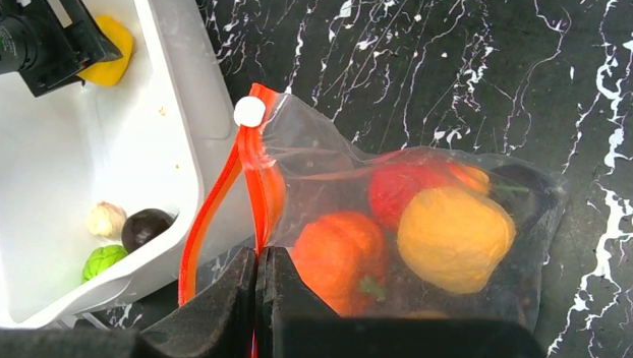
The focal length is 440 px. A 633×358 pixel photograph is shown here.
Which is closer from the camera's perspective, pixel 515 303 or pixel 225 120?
pixel 515 303

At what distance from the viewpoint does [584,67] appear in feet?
1.169

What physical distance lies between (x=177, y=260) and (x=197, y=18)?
29.8cm

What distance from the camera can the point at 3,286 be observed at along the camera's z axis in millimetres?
444

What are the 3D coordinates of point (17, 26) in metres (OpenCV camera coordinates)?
(-0.311, -0.159, 0.441)

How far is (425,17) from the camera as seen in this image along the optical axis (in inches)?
16.74

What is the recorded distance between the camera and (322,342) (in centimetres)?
3.3

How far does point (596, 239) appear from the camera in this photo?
33.0cm

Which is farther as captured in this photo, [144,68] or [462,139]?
[144,68]

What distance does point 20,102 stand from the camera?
0.578 meters

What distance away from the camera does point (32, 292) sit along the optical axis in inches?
18.28

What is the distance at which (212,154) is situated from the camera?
15.07 inches

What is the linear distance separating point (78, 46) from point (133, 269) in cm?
31.5

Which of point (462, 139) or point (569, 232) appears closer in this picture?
point (569, 232)

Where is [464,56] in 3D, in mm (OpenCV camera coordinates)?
(128, -107, 401)

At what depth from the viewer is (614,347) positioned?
0.313 meters

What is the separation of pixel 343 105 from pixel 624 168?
0.777 feet

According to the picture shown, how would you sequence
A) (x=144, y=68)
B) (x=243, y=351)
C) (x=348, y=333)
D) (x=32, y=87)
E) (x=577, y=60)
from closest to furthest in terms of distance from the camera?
(x=348, y=333) → (x=243, y=351) → (x=577, y=60) → (x=32, y=87) → (x=144, y=68)

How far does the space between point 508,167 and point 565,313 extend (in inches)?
4.64

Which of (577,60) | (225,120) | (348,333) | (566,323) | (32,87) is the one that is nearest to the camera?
(348,333)

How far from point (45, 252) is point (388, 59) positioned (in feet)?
1.476

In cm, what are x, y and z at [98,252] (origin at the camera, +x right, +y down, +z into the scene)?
(-27.1, 9.1, 52.1)

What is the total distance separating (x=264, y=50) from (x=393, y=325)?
51.0 centimetres
